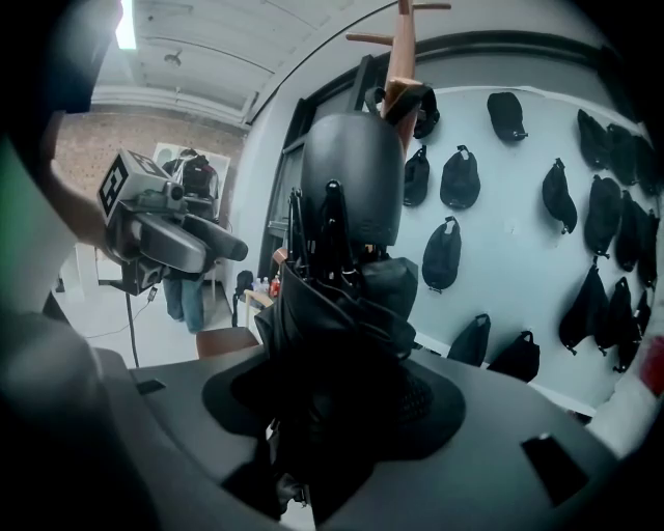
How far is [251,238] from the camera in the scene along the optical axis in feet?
4.980

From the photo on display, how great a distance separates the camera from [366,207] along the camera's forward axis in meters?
0.086

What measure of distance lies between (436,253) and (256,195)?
1.598 meters

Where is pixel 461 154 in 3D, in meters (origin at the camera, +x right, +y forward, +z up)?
(0.511, 0.436, 0.441)

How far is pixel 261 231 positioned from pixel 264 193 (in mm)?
401

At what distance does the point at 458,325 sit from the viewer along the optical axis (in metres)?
0.480

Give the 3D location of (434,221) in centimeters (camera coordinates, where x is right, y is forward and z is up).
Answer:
(41.6, 56.2, 17.9)

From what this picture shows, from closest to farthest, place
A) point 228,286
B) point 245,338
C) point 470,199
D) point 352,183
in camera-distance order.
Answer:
point 352,183
point 470,199
point 245,338
point 228,286

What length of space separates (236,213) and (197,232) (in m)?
1.757

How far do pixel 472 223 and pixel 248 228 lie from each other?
1719 mm

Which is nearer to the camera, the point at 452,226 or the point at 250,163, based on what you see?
the point at 452,226

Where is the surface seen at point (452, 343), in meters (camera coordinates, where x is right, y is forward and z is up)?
(0.446, 0.459, -0.291)

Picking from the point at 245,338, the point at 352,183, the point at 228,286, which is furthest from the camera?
the point at 228,286

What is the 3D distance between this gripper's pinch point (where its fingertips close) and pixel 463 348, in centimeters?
60.1

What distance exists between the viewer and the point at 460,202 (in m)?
0.463

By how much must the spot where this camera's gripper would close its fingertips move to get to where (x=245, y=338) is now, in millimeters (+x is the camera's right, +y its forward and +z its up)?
(-530, 744, -403)

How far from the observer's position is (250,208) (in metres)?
1.423

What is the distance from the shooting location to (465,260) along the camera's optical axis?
1.565 feet

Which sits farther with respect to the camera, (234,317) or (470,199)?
(234,317)

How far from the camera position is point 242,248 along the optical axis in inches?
6.95

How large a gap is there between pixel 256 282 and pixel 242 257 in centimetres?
128.6

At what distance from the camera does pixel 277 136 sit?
1327 millimetres

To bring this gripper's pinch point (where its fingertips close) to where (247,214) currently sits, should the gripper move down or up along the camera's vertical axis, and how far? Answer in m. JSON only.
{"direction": "up", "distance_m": 0.564}

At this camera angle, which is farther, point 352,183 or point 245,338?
point 245,338

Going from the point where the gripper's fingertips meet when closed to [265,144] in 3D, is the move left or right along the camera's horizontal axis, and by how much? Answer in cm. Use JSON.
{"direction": "left", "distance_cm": 67.0}

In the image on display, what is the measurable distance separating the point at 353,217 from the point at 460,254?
0.583 meters

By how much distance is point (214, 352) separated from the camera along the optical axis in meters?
0.660
